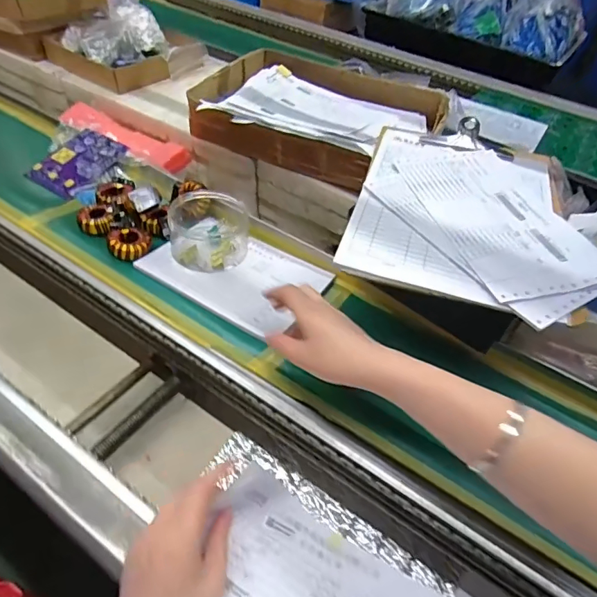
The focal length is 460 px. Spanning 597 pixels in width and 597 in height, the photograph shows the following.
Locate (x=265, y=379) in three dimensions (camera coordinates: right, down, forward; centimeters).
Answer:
(-3.3, 8.2, 46.2)

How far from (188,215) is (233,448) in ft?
1.027

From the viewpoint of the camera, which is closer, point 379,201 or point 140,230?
point 379,201

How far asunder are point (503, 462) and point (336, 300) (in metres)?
0.297

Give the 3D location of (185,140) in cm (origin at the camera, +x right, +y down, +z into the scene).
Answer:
(-18.9, -26.3, 76.5)

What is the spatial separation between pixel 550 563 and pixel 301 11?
195.7cm

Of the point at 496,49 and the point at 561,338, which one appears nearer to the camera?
the point at 561,338

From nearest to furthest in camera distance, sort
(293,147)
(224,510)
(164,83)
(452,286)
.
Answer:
(224,510)
(452,286)
(293,147)
(164,83)

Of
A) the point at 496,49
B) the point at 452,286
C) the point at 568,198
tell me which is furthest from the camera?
the point at 496,49

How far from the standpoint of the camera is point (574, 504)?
0.269m

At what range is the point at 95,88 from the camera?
0.822 meters

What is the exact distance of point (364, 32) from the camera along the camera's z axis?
4.159ft

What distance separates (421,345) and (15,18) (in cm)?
88.8

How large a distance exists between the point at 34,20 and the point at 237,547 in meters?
0.925

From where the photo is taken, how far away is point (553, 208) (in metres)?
0.509

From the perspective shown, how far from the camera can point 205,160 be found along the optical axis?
2.524 ft

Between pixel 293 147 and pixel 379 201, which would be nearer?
pixel 379 201

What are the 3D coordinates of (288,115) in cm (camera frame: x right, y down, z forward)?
(-1.5, -27.9, 69.5)

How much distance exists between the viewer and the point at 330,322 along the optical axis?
38.3cm

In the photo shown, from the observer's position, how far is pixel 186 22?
3.945ft

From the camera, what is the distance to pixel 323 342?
38.0cm

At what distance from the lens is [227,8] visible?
1409 mm

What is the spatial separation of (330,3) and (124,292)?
1607mm
